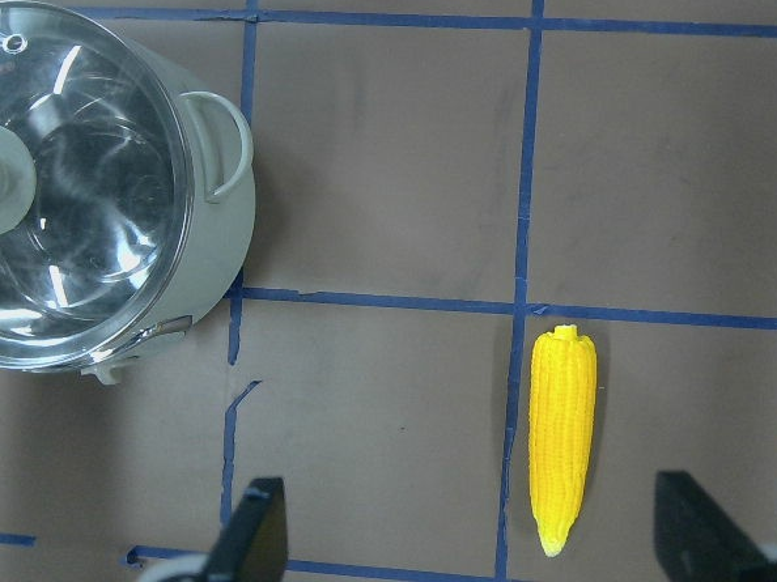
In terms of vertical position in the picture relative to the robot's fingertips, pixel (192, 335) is further up.
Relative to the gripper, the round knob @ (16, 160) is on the left.
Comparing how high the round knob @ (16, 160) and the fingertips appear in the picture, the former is higher.
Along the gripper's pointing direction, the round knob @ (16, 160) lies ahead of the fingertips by 20.8 centimetres.
